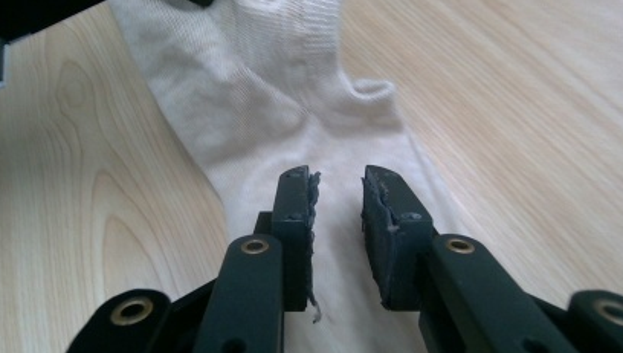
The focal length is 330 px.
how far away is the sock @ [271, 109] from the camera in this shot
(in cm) ~12.1 cm.
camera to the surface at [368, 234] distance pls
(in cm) ~9.8 cm.
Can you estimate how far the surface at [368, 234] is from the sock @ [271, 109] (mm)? ~57 mm.
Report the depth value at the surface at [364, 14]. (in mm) ~189 mm.
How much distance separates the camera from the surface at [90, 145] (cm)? ~17.4 cm.
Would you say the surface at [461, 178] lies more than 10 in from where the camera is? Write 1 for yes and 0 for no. 0
